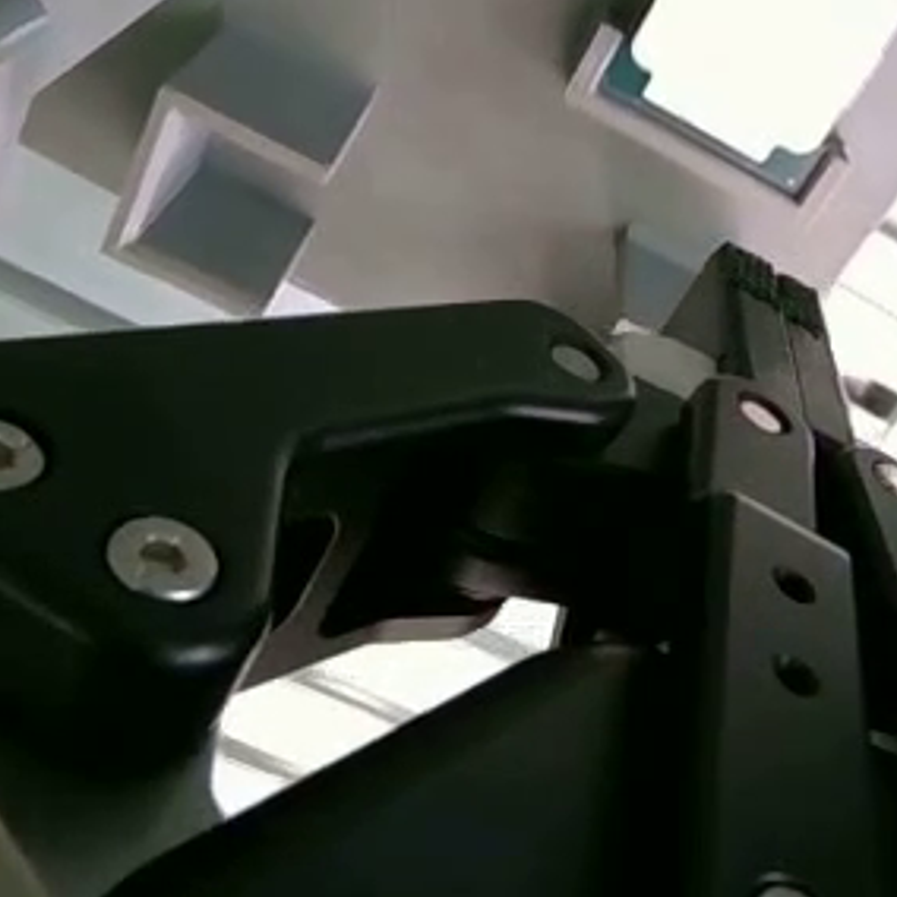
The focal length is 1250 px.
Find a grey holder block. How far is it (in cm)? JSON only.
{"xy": [254, 124], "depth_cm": 22.7}
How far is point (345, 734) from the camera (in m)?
0.369
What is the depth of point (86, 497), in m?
0.077
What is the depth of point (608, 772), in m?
0.080
